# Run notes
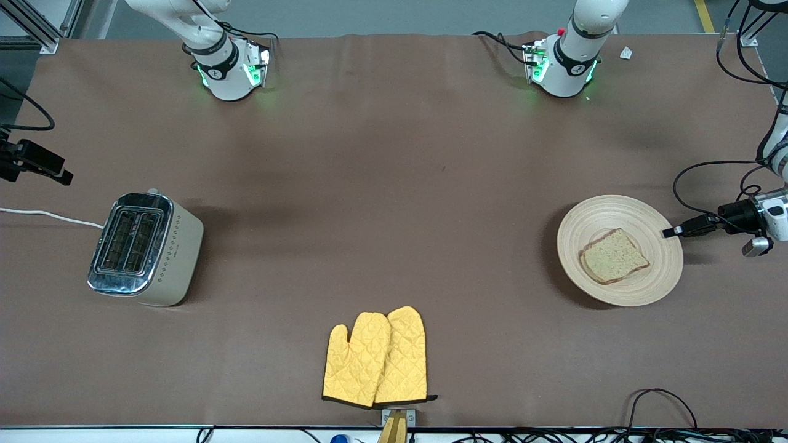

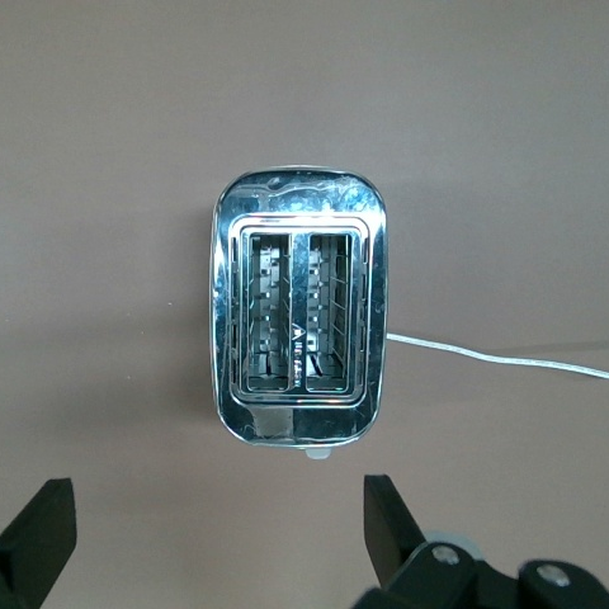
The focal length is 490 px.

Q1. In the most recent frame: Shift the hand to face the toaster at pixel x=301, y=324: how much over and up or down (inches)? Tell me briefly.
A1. Approximately 2.2 inches to the right and 0.6 inches up.

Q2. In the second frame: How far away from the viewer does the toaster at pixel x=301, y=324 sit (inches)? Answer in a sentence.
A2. The camera is 16.6 inches from the toaster at pixel x=301, y=324.

